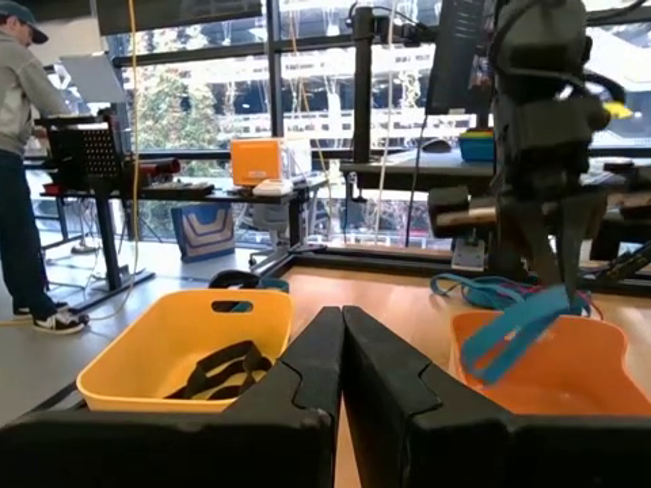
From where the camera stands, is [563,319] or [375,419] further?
[563,319]

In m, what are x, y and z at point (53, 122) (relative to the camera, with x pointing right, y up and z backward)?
(-1.380, 0.615, -2.141)

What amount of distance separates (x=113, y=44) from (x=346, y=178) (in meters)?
3.049

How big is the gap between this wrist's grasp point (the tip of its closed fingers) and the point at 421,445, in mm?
55

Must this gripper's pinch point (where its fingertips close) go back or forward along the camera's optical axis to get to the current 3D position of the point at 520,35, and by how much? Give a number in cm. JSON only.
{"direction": "forward", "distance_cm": 22.5}

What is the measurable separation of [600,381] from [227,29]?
12.043 ft

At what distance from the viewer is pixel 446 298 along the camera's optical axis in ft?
2.098

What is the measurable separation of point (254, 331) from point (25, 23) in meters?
2.376

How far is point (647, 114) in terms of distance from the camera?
297.9 cm

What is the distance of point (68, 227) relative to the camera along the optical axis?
11.389ft

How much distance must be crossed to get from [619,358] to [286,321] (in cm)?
29.1

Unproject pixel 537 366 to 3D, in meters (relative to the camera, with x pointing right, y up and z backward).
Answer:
(0.194, -0.113, -0.410)

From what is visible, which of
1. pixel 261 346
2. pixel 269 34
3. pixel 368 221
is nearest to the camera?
pixel 261 346

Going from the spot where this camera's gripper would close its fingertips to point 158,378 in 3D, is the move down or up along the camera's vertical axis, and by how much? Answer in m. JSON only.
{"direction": "down", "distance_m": 0.109}

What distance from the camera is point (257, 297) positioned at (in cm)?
46.8

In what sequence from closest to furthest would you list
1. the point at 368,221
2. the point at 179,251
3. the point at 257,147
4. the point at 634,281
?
the point at 634,281
the point at 257,147
the point at 368,221
the point at 179,251

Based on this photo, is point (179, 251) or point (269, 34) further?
point (179, 251)

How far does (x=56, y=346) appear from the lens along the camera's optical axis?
6.859 ft

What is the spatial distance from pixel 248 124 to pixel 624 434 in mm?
3729

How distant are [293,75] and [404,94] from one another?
948 mm

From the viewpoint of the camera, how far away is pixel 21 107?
1977 mm

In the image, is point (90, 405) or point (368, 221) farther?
point (368, 221)

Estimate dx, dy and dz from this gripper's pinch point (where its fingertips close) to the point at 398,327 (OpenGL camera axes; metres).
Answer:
(0.086, -0.085, -0.445)

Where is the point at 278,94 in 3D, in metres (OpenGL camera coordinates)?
(-0.375, 1.180, -3.450)

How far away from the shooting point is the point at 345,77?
331.0 centimetres

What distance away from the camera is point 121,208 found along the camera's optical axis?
3064 mm

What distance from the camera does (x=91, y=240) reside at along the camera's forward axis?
3.438 m
